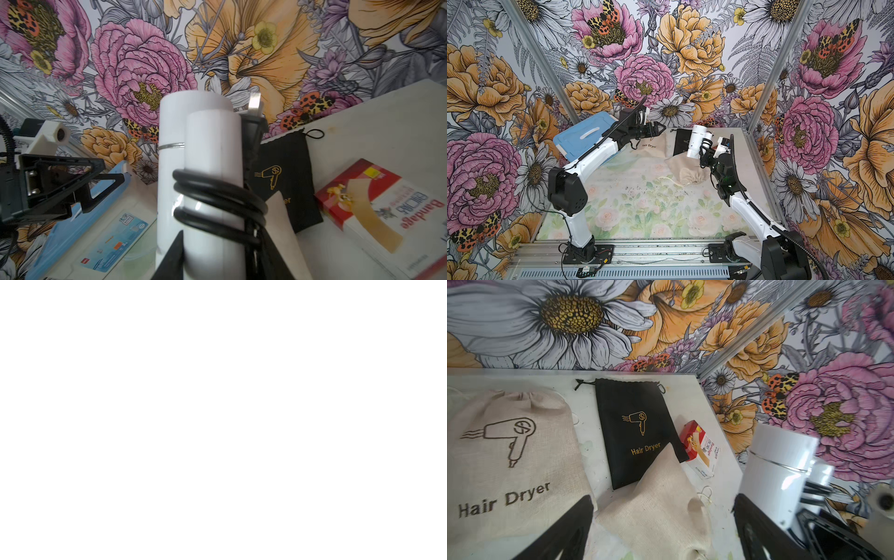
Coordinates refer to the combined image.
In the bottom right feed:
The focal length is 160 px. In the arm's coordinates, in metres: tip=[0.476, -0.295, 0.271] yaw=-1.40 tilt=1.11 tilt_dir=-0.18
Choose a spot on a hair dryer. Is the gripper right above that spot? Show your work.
Hair dryer: at (778, 473)
Where the gripper would land: (583, 510)
Gap right in the picture ≈ 0.157 m
Gap up in the picture ≈ 0.033 m
Picture right, in the arm's axes = (cos(yaw), sin(yaw)) = (cos(-1.40), sin(-1.40)) = (0.170, -0.985)
Picture up, in the arm's axes = (-sin(yaw), cos(yaw)) = (0.985, 0.170)
Move = gap right * picture right + gap up * picture up = 0.157 * (0.170, -0.985) + 0.033 * (0.985, 0.170) = (0.059, -0.149) m
Goal = tip + move = (0.476, -0.295) + (0.059, -0.149) = (0.535, -0.444) m
Distance to move = sqrt(0.059^2 + (-0.149)^2) = 0.160 m
Lined up (within 0.02 m)? 0.160 >= 0.02, so no
